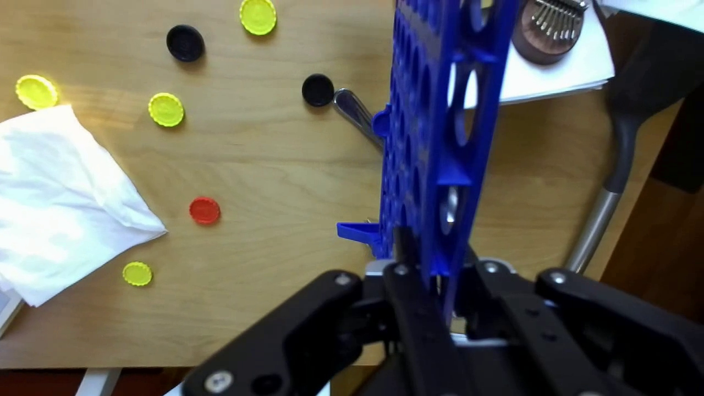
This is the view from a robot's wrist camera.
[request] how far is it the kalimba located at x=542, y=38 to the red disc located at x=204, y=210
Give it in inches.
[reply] Roughly 14.4 in.
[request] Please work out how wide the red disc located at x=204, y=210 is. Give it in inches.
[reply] About 1.4 in across.
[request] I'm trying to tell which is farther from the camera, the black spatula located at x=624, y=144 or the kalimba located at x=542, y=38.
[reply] It's the black spatula.
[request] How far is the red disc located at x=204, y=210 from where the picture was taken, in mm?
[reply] 446 mm, roughly.
